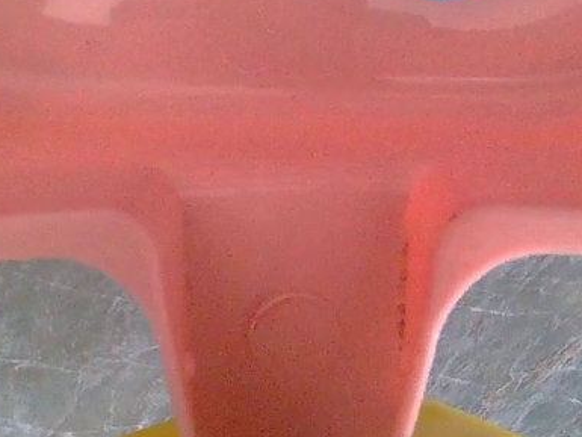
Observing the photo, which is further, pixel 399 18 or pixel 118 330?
pixel 118 330

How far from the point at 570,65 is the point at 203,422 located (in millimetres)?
64

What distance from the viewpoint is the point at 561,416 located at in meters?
0.17

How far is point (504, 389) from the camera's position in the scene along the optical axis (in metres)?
0.15

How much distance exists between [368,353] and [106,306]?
73 millimetres

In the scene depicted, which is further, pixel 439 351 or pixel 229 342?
pixel 439 351

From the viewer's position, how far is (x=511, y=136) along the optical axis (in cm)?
7.0

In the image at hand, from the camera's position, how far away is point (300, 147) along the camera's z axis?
0.221ft

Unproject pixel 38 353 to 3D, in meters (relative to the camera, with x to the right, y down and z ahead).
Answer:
(-0.053, 0.028, 0.126)

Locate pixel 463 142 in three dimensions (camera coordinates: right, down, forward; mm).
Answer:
(20, -9, 69)

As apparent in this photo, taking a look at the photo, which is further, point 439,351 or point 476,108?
point 439,351

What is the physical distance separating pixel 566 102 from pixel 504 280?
6.3cm

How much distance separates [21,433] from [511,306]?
11.8 cm

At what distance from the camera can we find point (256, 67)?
0.08 metres

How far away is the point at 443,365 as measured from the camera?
0.15 metres

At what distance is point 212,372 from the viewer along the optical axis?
63 millimetres

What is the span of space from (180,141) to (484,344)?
10.2cm

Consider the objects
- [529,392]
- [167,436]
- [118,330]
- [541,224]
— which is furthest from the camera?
[529,392]

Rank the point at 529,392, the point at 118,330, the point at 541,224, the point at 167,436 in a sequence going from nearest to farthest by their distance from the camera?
1. the point at 541,224
2. the point at 167,436
3. the point at 118,330
4. the point at 529,392

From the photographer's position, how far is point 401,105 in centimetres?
7.6

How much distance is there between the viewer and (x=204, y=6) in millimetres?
75

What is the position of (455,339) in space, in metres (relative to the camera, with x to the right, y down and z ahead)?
(0.039, 0.028, 0.141)
